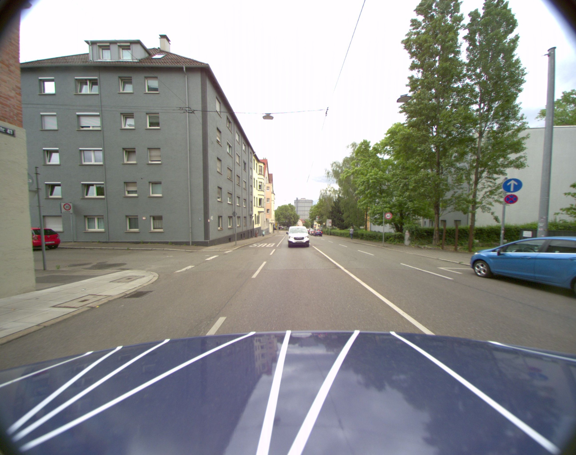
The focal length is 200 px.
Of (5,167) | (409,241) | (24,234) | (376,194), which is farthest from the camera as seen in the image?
(376,194)

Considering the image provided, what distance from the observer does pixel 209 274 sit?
7819mm

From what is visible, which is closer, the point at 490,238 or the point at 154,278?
the point at 154,278

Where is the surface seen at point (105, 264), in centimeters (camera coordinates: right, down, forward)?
(-897, 170, 989)

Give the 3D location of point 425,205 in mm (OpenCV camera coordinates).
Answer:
(13488, -2390, 20037)

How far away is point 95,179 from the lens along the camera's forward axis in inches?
623

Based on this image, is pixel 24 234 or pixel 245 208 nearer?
pixel 24 234

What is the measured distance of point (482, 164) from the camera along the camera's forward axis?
14.3 m

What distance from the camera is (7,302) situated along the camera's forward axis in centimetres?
465

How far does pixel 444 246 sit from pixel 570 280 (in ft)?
39.9

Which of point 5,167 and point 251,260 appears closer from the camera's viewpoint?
point 5,167

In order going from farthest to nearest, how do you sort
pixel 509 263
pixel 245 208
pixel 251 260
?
pixel 245 208 → pixel 251 260 → pixel 509 263

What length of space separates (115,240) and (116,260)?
6.97m

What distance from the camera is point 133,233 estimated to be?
16080mm

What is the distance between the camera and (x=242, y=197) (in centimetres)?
2700

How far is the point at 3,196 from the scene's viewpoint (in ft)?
15.0

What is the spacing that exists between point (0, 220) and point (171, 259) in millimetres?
6990

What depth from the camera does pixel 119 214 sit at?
16.0 m

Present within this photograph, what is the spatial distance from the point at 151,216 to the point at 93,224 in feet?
16.5

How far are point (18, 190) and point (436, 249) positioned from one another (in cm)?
2140

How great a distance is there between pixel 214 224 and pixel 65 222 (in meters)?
11.4

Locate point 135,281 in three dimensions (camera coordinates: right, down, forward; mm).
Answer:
(-5165, 1744, 6805)

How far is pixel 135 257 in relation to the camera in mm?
11561
